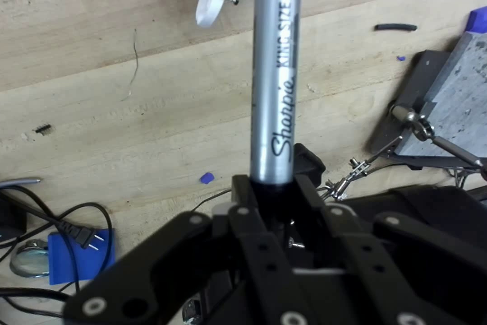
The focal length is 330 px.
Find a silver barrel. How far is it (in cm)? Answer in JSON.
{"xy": [268, 136], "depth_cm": 15.4}
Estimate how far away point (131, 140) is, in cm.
35.8
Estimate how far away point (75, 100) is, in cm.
31.6
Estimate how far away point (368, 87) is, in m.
0.38
